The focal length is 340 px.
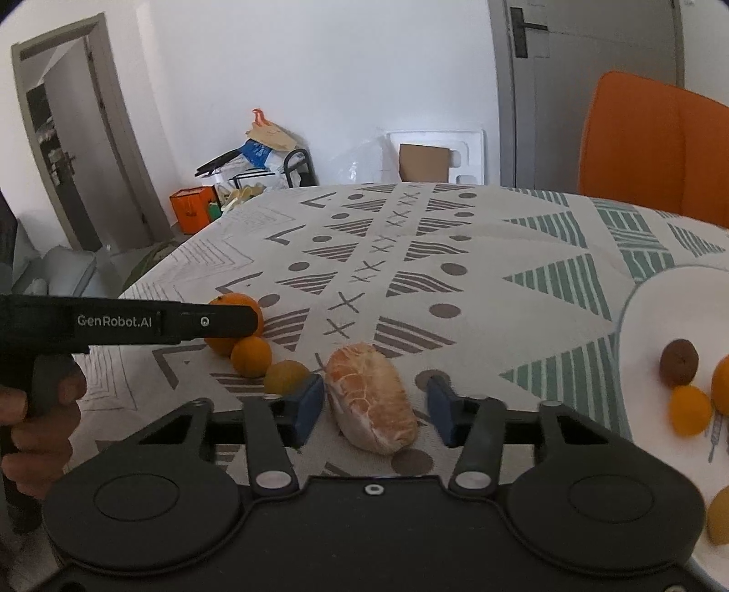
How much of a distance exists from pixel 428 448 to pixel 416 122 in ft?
5.21

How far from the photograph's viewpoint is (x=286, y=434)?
0.09m

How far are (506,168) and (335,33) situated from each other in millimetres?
1048

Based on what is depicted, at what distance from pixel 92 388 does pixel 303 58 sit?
5.774 feet

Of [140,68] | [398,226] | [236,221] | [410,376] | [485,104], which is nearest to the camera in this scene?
[410,376]

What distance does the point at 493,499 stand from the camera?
52mm

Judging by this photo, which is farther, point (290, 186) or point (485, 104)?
point (290, 186)

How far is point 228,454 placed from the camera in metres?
0.15

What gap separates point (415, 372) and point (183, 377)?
153 mm

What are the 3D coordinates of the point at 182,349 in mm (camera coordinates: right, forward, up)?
(-142, 221, -35)

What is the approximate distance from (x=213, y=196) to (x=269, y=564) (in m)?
2.31

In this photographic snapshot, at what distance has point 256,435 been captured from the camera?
0.07 meters

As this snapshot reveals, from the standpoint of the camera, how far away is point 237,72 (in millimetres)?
1511

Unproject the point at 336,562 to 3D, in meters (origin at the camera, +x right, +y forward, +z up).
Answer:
(-0.006, 0.038, -0.037)

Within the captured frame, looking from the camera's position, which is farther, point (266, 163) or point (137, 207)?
point (137, 207)

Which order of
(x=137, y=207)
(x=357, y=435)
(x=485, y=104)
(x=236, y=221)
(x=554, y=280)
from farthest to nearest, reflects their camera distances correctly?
1. (x=137, y=207)
2. (x=485, y=104)
3. (x=236, y=221)
4. (x=554, y=280)
5. (x=357, y=435)

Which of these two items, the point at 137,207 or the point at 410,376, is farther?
the point at 137,207

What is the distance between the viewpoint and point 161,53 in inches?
59.22

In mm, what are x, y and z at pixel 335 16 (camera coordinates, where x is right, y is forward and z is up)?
(-189, 1176, 1350)

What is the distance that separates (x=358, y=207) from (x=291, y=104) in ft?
5.25

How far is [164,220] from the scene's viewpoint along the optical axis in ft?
7.45

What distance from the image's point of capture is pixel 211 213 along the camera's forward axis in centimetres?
205.1

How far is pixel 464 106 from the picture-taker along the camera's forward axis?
1303 mm
